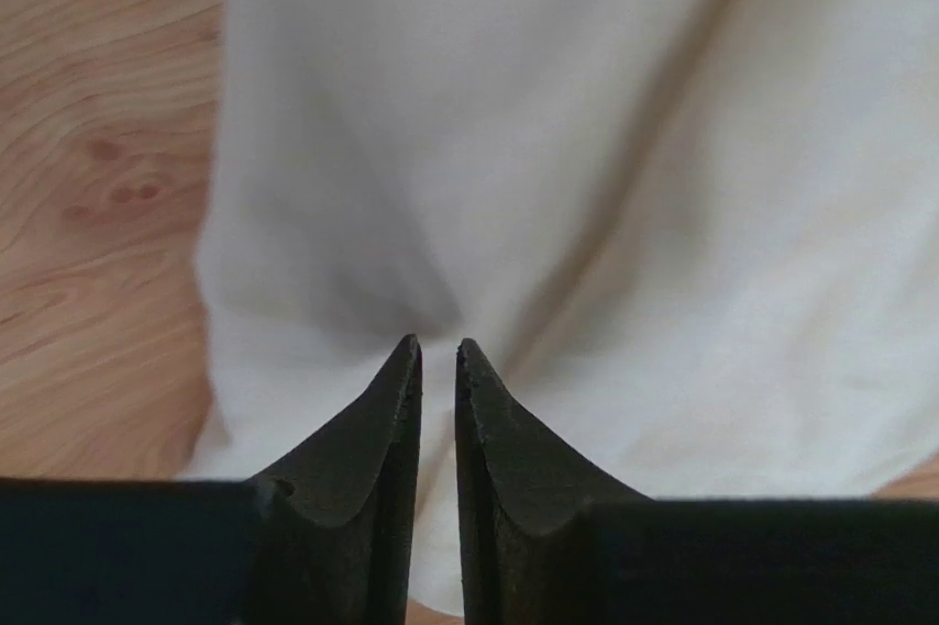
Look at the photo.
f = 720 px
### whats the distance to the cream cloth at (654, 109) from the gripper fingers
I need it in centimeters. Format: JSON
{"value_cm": 6.4}

